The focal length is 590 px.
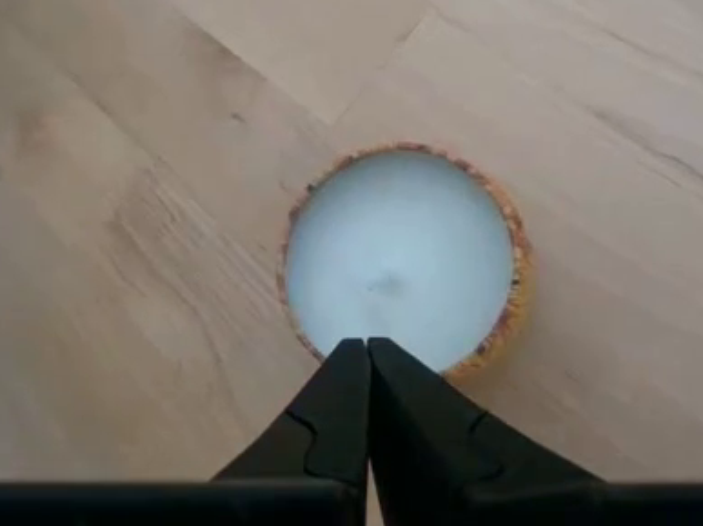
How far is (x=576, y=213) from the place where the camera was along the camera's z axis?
0.162 m

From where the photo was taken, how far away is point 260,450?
64mm

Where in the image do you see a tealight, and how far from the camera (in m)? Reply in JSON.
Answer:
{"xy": [404, 282], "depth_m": 0.142}

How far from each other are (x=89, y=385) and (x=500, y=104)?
164 millimetres

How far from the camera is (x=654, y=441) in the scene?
0.150 m

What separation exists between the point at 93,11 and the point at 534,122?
0.570 feet

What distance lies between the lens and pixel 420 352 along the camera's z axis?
0.453ft

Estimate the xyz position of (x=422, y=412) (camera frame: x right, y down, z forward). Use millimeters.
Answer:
(9, 19, 74)

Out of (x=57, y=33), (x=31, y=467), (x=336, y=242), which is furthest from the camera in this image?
(x=57, y=33)

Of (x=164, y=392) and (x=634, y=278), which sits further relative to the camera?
(x=164, y=392)

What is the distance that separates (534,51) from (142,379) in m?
0.161

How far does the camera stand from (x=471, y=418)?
0.240 ft

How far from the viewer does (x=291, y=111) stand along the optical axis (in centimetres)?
19.2

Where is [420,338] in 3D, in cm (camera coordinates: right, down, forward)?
(1.6, 1.8, 13.9)

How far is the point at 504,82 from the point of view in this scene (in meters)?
0.173

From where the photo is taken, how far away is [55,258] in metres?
0.213

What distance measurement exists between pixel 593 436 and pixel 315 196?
3.68 inches

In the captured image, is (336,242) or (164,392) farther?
(164,392)
